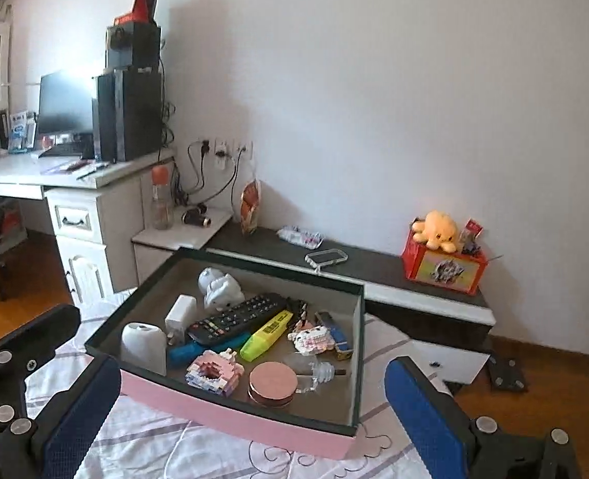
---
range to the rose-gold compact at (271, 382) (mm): 263
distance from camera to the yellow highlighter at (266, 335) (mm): 364
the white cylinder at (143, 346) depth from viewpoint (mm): 282
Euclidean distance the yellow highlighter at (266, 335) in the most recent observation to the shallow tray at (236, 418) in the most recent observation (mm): 130
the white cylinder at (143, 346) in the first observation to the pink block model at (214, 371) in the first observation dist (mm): 79
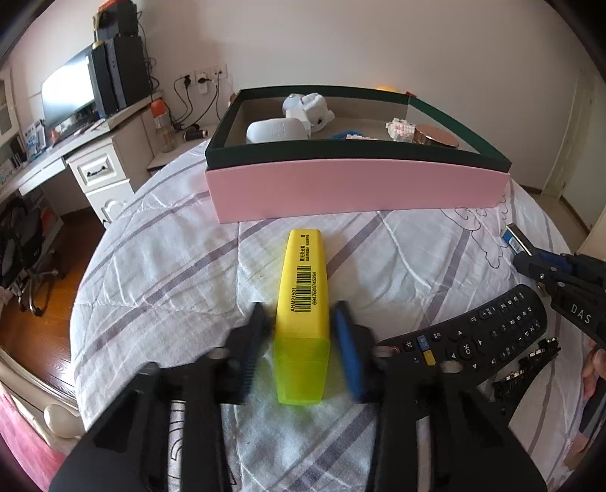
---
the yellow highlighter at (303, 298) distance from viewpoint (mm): 108
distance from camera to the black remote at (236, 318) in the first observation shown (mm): 374
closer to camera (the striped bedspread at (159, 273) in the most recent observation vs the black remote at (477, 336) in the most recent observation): black remote
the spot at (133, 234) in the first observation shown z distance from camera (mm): 1137
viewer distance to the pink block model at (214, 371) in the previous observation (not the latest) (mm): 299
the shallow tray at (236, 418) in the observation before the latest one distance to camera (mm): 242
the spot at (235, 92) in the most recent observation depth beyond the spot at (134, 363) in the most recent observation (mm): 878
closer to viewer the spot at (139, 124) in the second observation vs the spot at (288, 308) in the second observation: spot at (288, 308) in the second observation
